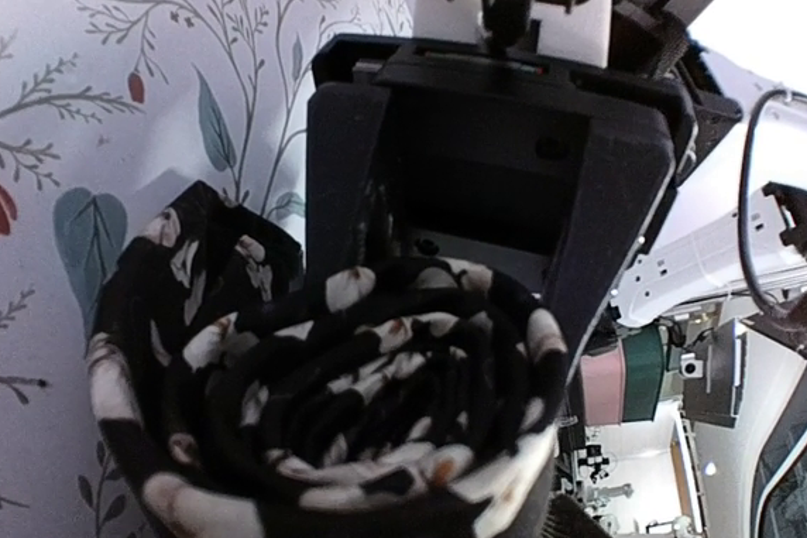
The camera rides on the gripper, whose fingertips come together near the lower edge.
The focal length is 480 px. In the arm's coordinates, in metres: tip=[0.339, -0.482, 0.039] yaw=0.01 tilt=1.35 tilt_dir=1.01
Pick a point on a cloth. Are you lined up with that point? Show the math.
Cloth: at (332, 445)
Going straight down, the gripper lands at: (239, 511)
Error right in the picture ≈ -0.043 m (measured parallel to the ground, though from here the point appears right of the landing spot)
Error up in the picture ≈ 0.009 m
Picture right, in the arm's axes = (cos(yaw), sin(yaw)) = (cos(0.01), sin(0.01)) = (1.000, 0.010)
Picture up, in the arm's axes = (-sin(yaw), cos(yaw)) = (-0.010, 1.000)
Move = error right × picture right + error up × picture up = -0.043 × (1.000, 0.010) + 0.009 × (-0.010, 1.000) = (-0.043, 0.009) m
Target = tip + move = (0.339, -0.482) + (-0.043, 0.009) = (0.296, -0.473) m
Distance to move = √((-0.043)² + 0.009²) = 0.044 m
Lined up (within 0.02 m)? 0.044 ≥ 0.02, so no
